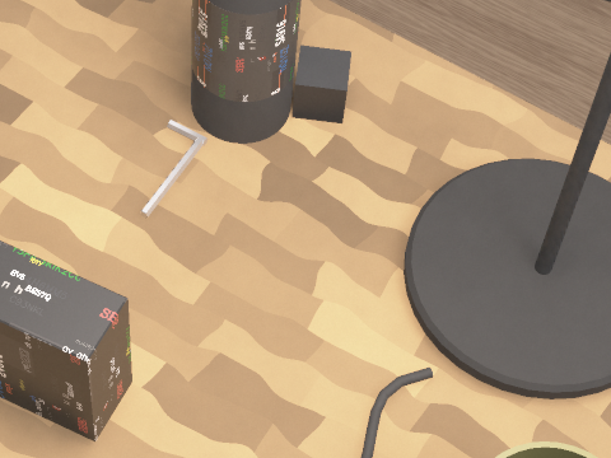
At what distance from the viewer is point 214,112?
93.0 centimetres

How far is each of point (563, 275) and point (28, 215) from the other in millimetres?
304

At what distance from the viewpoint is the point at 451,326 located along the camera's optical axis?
872mm

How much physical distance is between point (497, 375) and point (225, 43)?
23.3 centimetres

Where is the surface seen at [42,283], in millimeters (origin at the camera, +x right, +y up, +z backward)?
(-129, -26, -783)

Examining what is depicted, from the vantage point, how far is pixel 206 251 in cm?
90.5

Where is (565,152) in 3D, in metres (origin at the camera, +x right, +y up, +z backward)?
(0.157, 0.046, -0.961)

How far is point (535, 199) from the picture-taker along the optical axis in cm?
92.3

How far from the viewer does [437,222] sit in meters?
0.910

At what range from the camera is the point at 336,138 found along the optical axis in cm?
95.5

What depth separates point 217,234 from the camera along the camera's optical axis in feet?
2.991

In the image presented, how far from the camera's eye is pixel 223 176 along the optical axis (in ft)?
3.065

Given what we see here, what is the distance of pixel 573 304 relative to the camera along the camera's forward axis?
0.885 metres

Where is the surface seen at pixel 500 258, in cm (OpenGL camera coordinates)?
(11.0, -1.7, -89.9)
